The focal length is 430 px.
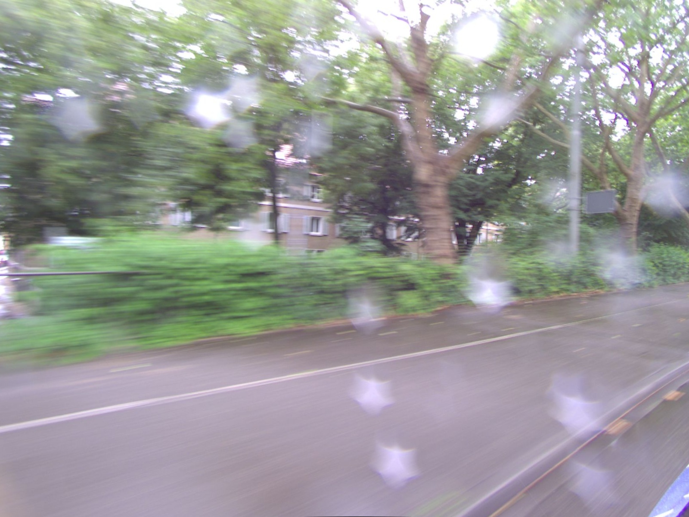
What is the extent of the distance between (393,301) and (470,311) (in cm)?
169

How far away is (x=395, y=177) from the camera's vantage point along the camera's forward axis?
86.4ft

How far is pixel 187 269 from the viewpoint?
635 cm

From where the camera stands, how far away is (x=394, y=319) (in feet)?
27.7

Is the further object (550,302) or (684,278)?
(684,278)

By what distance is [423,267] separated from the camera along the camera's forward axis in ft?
30.6

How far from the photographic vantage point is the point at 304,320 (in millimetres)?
7493

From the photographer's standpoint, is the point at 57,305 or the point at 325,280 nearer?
the point at 57,305

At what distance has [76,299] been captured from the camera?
5.73 metres

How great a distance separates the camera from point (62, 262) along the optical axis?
6.06 meters

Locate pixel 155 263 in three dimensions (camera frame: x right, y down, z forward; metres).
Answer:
(-2.64, 0.06, 6.07)

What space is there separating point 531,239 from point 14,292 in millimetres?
14132

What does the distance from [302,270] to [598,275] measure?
11.6m

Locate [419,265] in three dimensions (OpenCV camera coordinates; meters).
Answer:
(1.71, 0.15, 9.67)

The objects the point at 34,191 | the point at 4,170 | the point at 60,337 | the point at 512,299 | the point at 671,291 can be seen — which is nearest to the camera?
the point at 60,337

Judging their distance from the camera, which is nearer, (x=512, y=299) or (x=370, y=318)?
(x=370, y=318)

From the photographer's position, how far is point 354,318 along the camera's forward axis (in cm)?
819

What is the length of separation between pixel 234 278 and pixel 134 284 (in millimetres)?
1450

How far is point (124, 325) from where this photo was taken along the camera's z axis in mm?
5945

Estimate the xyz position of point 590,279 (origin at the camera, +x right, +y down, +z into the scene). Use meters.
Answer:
(7.89, 0.64, 13.46)

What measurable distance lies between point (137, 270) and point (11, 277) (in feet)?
4.46

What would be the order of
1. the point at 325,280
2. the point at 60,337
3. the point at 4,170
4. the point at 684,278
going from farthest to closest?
the point at 684,278
the point at 4,170
the point at 325,280
the point at 60,337

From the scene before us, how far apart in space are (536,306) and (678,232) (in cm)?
2570
